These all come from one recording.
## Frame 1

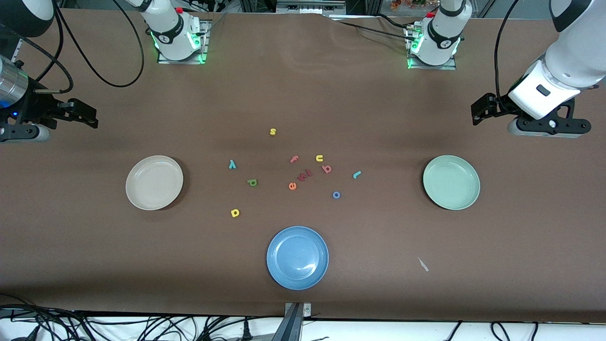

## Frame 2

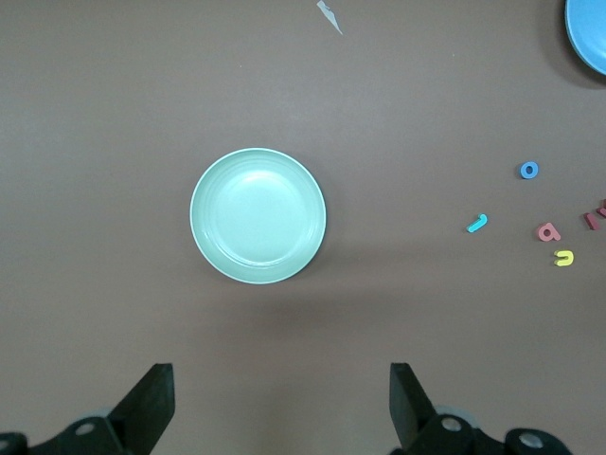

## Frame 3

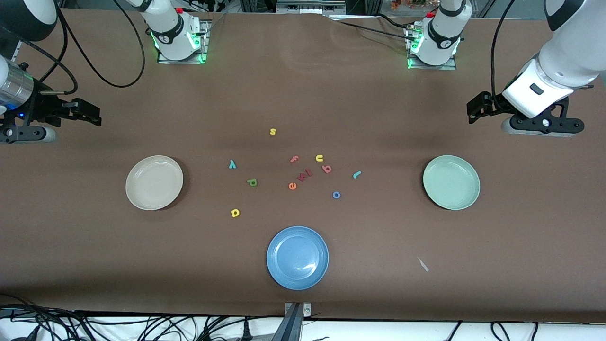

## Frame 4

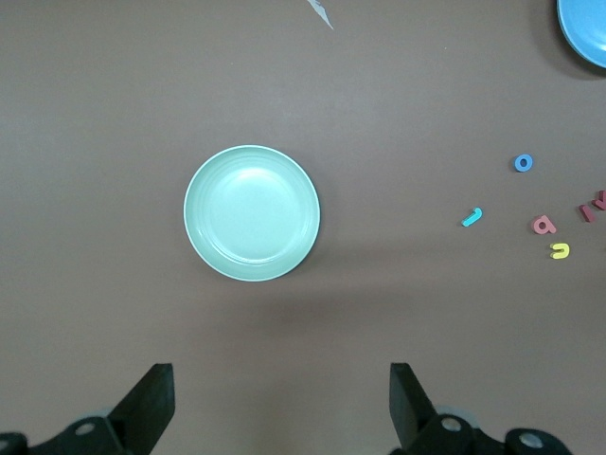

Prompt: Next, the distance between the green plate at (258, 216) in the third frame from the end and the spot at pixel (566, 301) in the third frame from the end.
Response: 49.3 centimetres.

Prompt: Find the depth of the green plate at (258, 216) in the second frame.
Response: 54.7 centimetres.

